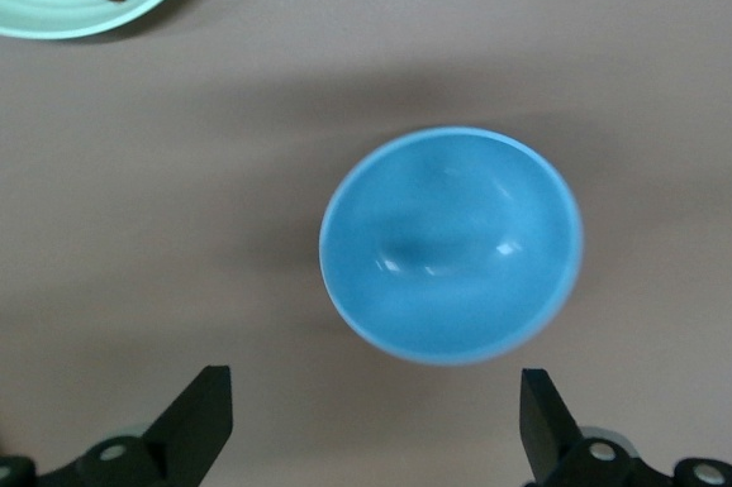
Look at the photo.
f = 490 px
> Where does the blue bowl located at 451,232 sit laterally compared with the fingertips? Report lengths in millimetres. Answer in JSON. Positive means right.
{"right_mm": 35}
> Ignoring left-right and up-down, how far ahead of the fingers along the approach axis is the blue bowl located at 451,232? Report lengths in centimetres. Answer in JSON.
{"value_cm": 13.0}
